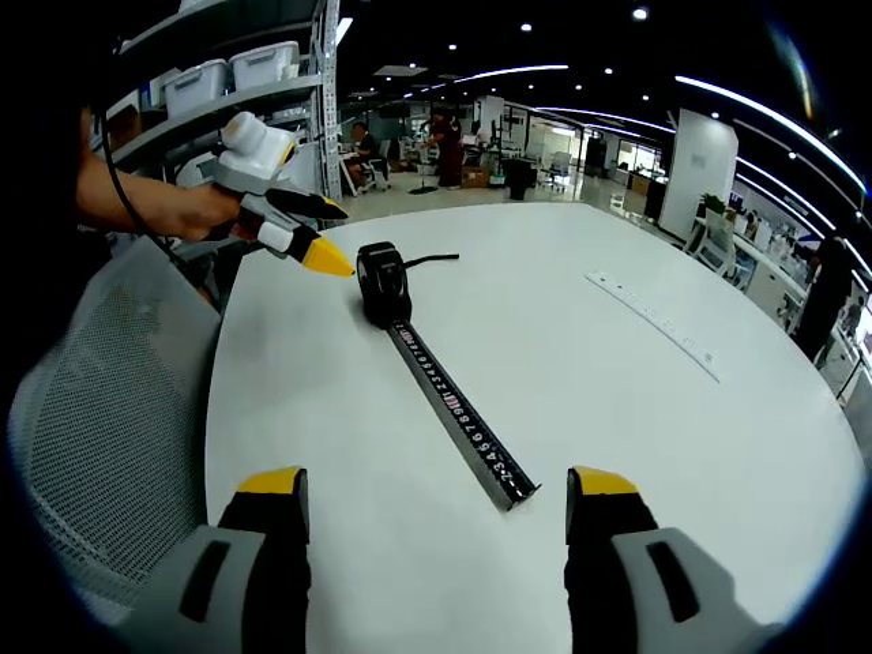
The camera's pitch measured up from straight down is 52°.
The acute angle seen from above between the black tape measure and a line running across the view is 60°.
